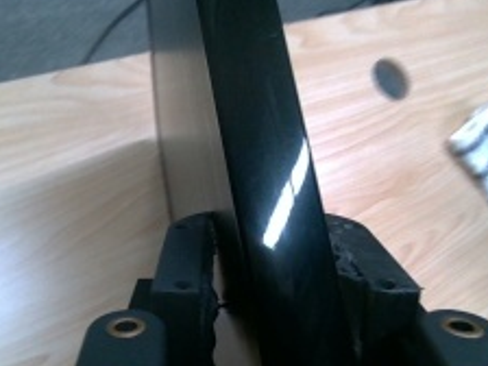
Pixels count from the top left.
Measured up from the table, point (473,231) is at 0.0 cm.
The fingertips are 24.5 cm off the table.
